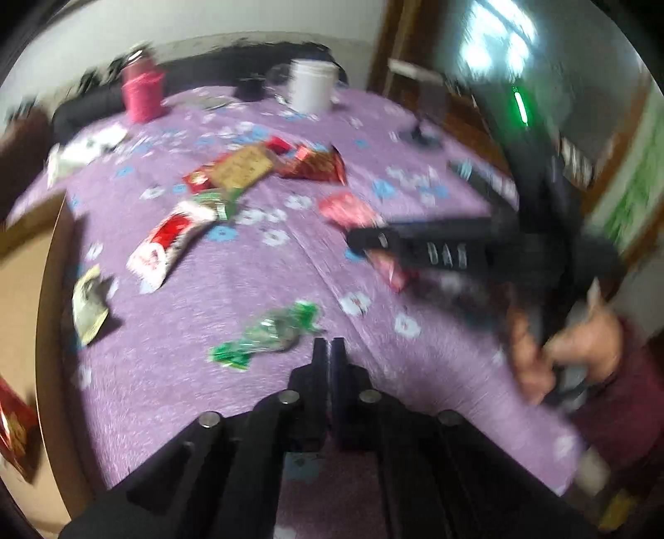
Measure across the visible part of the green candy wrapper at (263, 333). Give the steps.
Actual span: about 2.1 cm
Opposite edges: (257, 320), (273, 352)
Span in pixels = sqrt((273 - 257)^2 + (352 - 320)^2) = 36 px
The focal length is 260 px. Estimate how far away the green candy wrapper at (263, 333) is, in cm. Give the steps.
Depth = focal length * actual span / span in pixels = 260 * 2.1 / 36 = 15.2 cm
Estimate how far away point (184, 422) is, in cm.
10.4
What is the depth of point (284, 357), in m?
0.139
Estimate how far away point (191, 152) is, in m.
0.262
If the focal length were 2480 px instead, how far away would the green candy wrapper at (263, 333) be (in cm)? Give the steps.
Depth = focal length * actual span / span in pixels = 2480 * 2.1 / 36 = 144.7 cm
